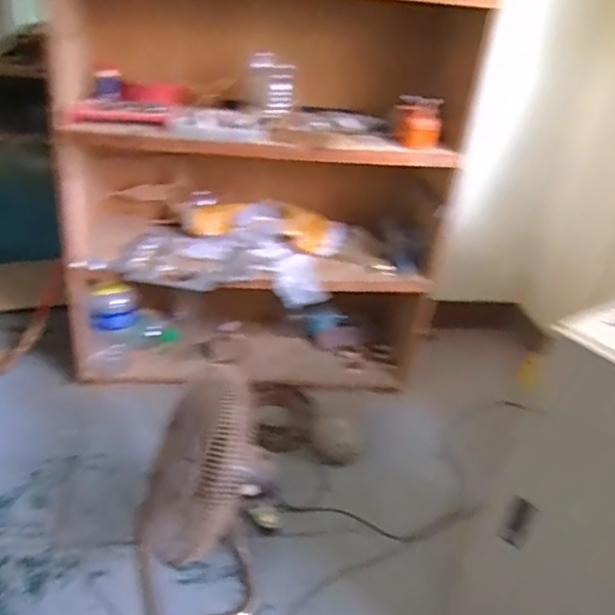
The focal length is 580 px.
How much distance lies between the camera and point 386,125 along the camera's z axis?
6.052 ft

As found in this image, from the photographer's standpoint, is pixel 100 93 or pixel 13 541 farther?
pixel 100 93

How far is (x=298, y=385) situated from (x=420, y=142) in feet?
3.395

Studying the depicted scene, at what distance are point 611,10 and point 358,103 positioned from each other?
957mm

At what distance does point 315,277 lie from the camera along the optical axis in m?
2.141

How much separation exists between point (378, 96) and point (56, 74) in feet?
3.356

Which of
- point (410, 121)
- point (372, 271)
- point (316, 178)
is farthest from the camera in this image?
point (316, 178)

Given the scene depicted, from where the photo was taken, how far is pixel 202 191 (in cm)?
229.4

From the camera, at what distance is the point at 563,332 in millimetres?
1073

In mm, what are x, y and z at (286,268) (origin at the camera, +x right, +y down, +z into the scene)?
(-79, -145, 2124)

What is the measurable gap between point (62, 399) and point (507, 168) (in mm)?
2002

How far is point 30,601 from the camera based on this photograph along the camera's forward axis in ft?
4.797

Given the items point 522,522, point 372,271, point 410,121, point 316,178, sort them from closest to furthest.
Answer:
point 522,522
point 410,121
point 372,271
point 316,178

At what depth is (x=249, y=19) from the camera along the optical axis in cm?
198.6

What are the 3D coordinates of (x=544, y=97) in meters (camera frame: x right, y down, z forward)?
(0.935, -0.831, 2.322)

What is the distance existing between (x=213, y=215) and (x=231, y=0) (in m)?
0.727

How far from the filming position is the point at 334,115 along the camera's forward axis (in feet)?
6.251

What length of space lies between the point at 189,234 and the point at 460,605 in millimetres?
1517

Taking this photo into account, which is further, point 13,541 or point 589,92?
point 589,92

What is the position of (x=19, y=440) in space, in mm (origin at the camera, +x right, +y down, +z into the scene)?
(-957, 441, 1919)

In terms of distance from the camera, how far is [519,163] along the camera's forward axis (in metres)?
2.448

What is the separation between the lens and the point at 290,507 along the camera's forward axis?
1.764m

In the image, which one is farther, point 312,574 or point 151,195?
point 151,195
